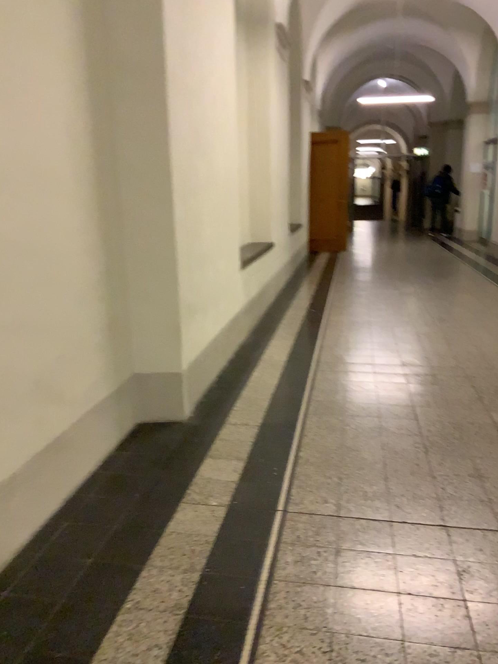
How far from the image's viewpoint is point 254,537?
81.4 inches

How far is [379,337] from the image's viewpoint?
4.79 m

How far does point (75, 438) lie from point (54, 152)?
119 cm

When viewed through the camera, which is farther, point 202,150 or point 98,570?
point 202,150

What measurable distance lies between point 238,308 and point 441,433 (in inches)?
78.9

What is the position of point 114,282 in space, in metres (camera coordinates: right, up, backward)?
(-0.69, 0.25, -2.80)

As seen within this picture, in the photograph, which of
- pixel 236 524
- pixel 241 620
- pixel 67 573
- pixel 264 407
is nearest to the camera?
pixel 241 620

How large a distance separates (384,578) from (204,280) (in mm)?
2182

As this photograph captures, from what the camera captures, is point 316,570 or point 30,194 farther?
point 30,194

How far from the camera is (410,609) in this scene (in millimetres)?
1696

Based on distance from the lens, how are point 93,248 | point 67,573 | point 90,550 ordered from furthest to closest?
point 93,248 > point 90,550 > point 67,573

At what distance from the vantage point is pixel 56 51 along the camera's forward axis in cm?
218

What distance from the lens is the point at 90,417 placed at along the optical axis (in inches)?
101

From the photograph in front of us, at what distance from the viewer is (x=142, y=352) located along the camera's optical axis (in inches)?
118

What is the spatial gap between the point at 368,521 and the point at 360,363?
6.72 feet

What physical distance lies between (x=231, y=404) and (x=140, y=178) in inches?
56.2

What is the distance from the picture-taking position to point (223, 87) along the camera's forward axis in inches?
140

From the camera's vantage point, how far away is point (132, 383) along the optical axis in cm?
301

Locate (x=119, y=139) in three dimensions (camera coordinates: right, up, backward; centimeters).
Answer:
(-66, 98, -278)

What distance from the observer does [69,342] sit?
2348 mm

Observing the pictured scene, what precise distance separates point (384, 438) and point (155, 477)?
1183mm

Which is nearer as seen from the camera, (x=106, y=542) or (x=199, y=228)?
(x=106, y=542)

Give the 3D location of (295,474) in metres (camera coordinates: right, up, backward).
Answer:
(0.21, -0.65, -2.53)
